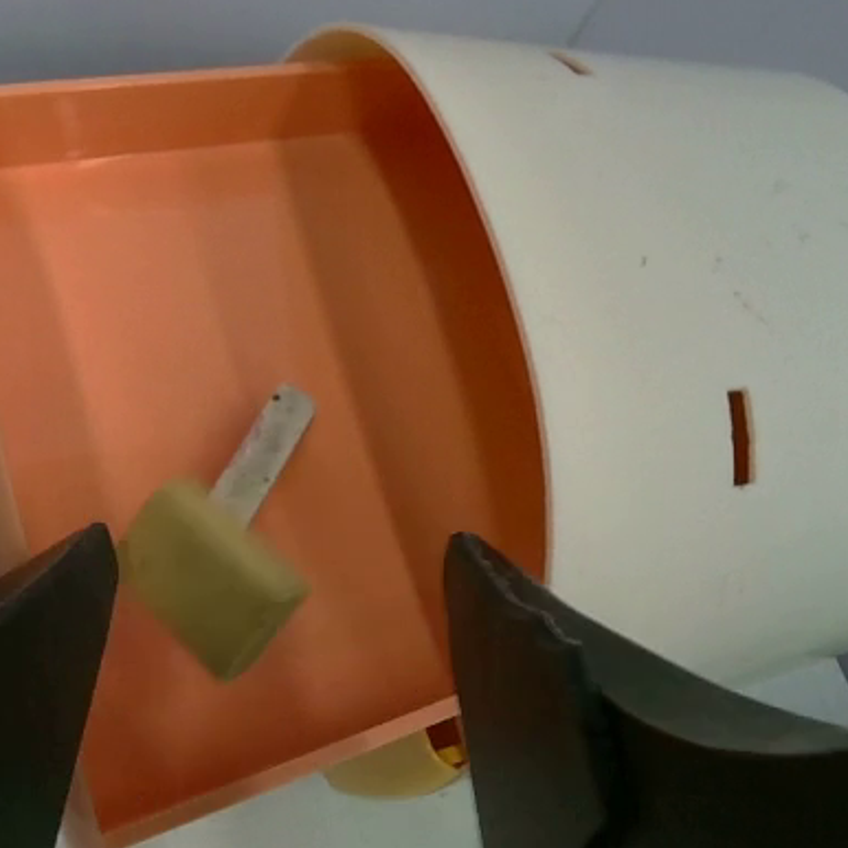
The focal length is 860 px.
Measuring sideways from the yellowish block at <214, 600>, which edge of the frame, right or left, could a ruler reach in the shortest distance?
Left
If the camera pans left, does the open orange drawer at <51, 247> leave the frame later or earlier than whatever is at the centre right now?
Later
